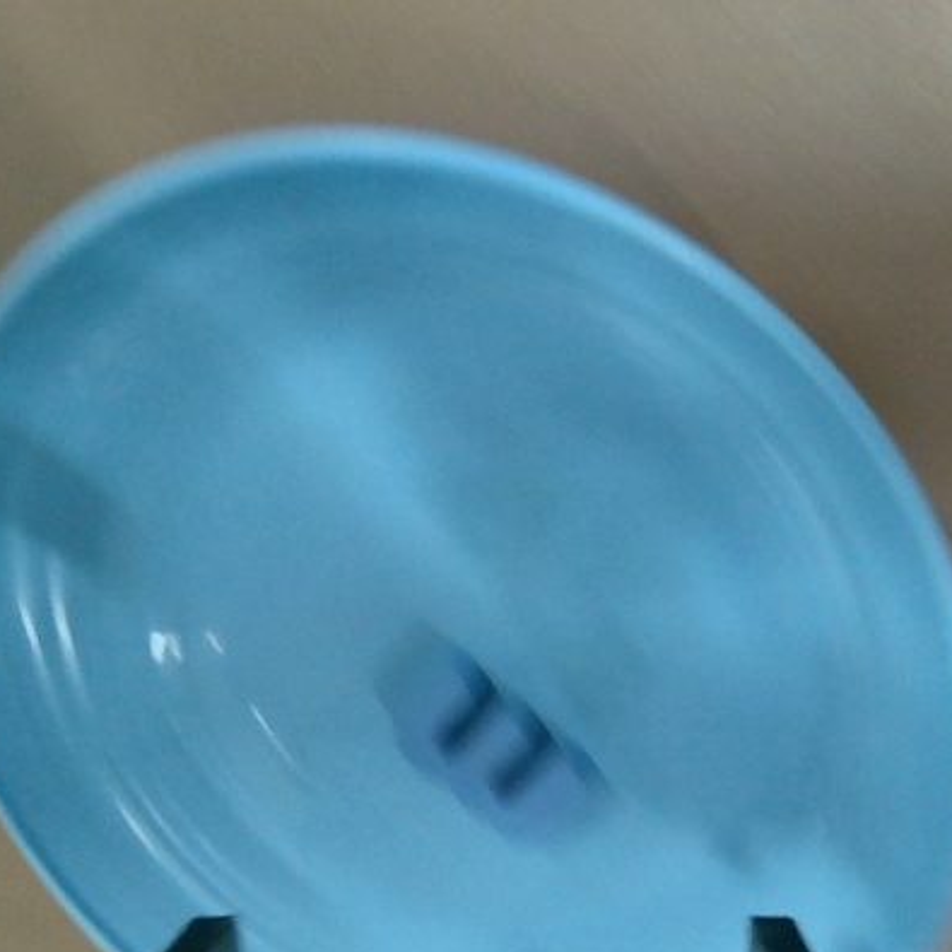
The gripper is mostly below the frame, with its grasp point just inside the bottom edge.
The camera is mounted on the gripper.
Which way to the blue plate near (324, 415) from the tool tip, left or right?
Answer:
Left.
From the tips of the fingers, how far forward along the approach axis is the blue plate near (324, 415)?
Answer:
Approx. 10 millimetres.
